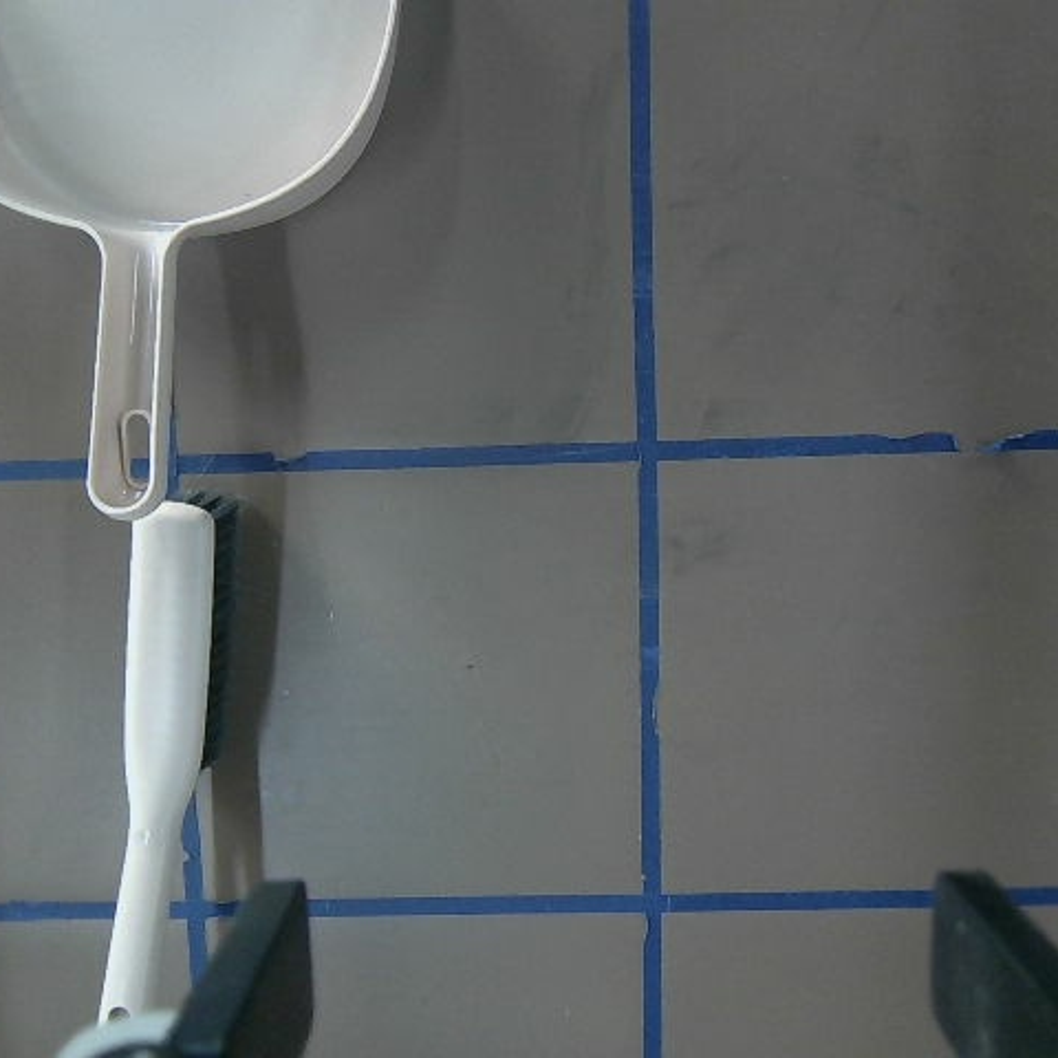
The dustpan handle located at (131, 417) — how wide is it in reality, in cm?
3.3 cm
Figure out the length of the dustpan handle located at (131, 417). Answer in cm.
12.9 cm
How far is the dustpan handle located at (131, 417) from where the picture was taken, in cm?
46.1 cm
